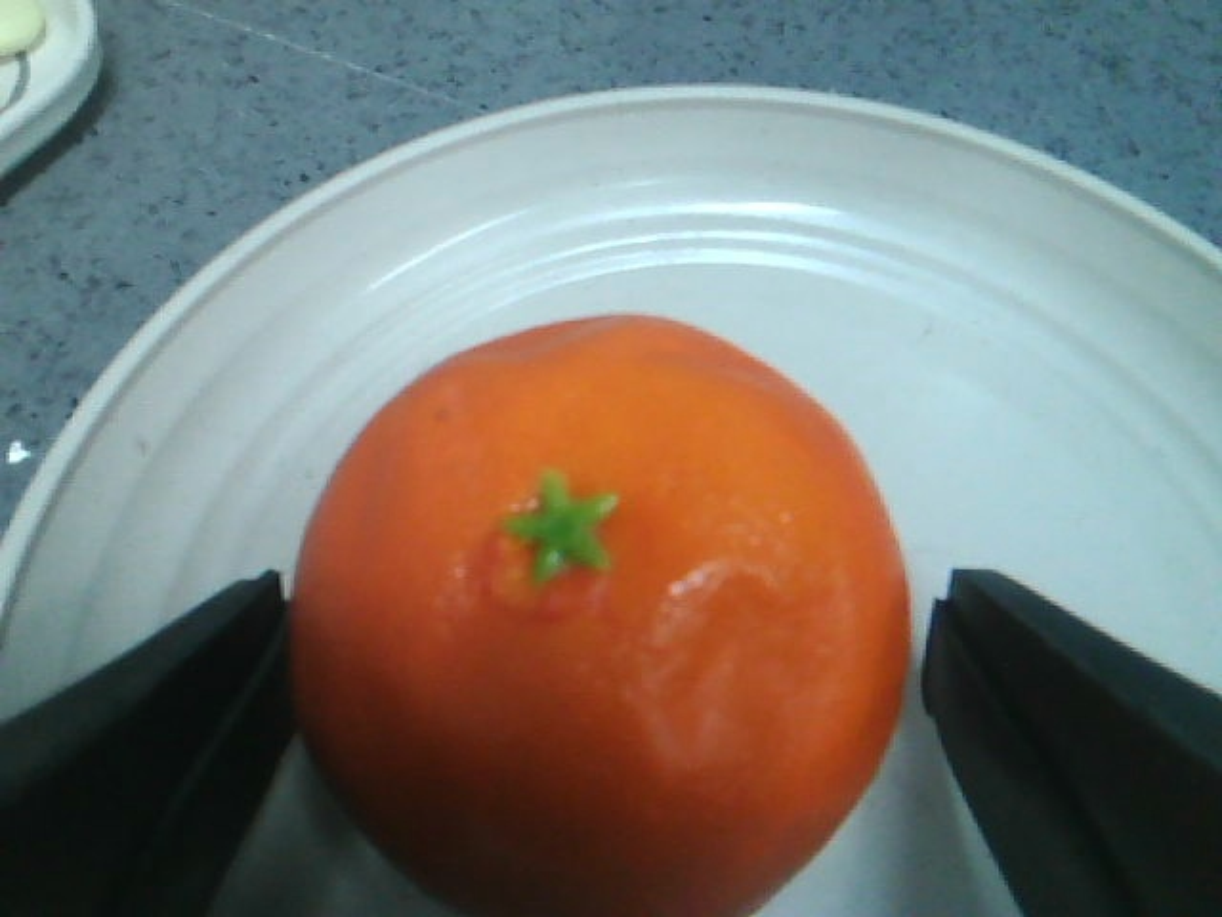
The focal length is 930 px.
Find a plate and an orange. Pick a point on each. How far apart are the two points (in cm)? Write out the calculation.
Plate: at (993, 325), depth ≈ 16.6 cm
Orange: at (602, 612), depth ≈ 7.6 cm
Offset in the image plane ≈ 7.5 cm
Depth offset = 16.6 − 7.6 = 9.0 cm
Distance = √(offset in the image plane² + depth offset²) = √(7.5² + 9.0²) = 11.7 cm
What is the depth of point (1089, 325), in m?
0.161
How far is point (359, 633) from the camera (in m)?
0.082
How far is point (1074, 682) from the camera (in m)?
0.076
